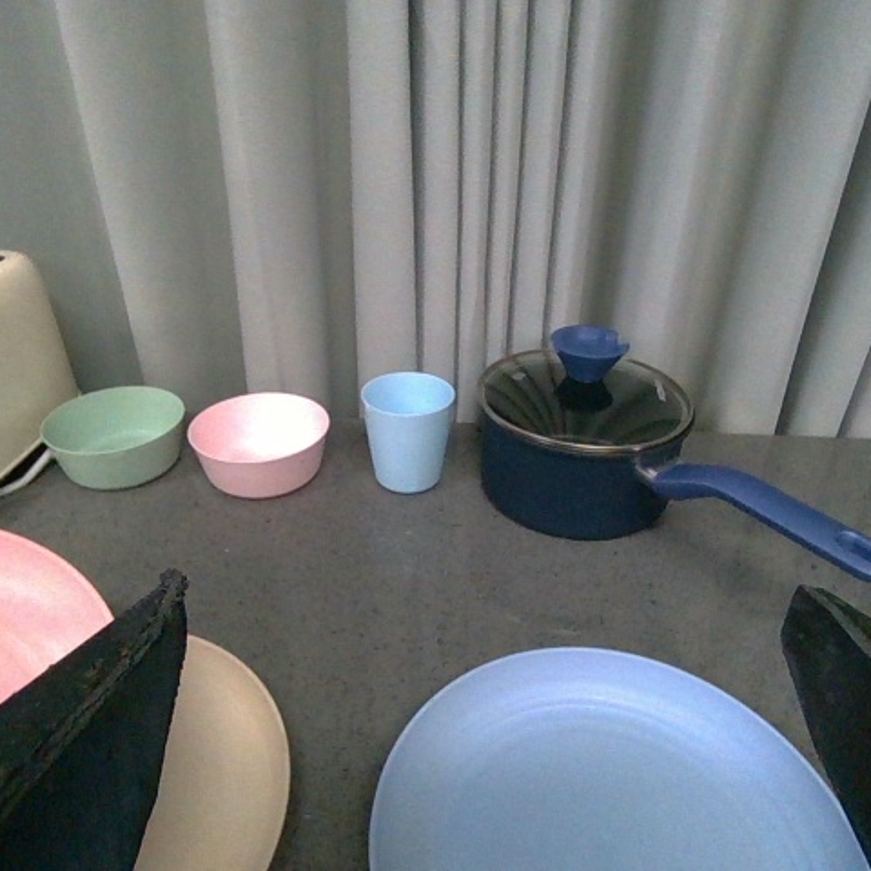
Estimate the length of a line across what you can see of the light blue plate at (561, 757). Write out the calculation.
Real span ≈ 21.2 cm
Edge pixels: (389, 759), (804, 759)
Span in pixels = 804 − 389 = 415 px
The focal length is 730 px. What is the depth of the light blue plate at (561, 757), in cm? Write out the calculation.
Depth = focal length × real span ÷ span in pixels = 730 × 21.2 ÷ 415 = 37.3 cm
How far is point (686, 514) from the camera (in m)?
0.580
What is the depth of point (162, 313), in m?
0.682
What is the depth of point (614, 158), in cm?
59.0
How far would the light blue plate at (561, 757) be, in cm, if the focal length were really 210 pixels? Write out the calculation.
Depth = focal length × real span ÷ span in pixels = 210 × 21.2 ÷ 415 = 10.7 cm
